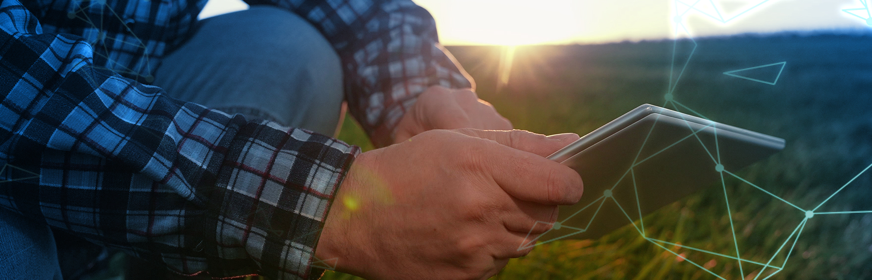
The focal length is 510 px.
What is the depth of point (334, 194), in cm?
35.5
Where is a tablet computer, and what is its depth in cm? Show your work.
Location: (648, 167)
Edge pixels: (522, 245), (779, 138)
Size in pixels = sqrt((779 - 522)^2 + (245 - 138)^2) = 278 px
Physical size: about 19.0 cm
Depth = focal length * physical size / size in pixels = 510 * 19.0 / 278 = 34.9 cm
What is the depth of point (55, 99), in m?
0.318
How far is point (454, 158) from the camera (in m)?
0.341
